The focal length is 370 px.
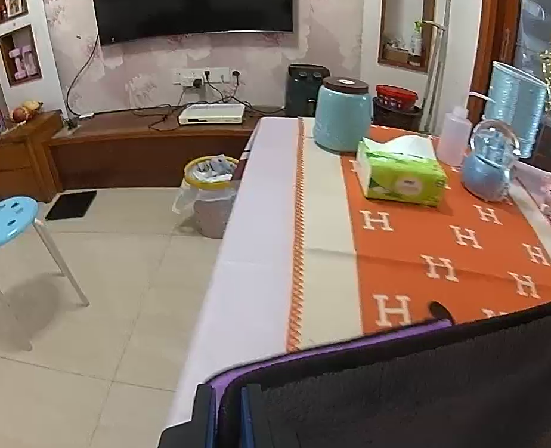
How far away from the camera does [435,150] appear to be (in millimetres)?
779

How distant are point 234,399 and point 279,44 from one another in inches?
84.52

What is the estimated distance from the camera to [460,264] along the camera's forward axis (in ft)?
1.561

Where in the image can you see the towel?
(414, 425)

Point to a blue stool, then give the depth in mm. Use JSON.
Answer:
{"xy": [9, 222], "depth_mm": 1011}

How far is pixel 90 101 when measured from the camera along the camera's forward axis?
214.6 cm

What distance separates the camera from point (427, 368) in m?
0.152

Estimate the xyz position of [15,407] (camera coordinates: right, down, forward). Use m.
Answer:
(-0.912, 0.608, 0.929)

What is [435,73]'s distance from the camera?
180.8cm

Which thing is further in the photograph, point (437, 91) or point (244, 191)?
point (437, 91)

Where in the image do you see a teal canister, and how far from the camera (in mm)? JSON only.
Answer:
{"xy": [343, 114], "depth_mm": 679}

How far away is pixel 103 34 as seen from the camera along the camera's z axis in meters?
1.833

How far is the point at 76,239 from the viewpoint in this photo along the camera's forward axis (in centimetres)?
169.3

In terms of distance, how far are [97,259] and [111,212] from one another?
388 mm

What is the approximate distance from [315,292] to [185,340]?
0.972 meters

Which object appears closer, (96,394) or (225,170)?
(96,394)

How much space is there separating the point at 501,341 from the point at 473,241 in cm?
40.2

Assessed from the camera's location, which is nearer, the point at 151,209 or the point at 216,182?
the point at 216,182

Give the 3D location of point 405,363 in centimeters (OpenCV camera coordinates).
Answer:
(5.9, 5.8, 14.7)

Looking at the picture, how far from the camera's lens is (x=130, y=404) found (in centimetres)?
101.7

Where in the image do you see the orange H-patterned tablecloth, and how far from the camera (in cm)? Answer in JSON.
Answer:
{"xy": [480, 258], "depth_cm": 49.3}

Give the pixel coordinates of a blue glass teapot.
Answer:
(489, 162)

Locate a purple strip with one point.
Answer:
(387, 337)
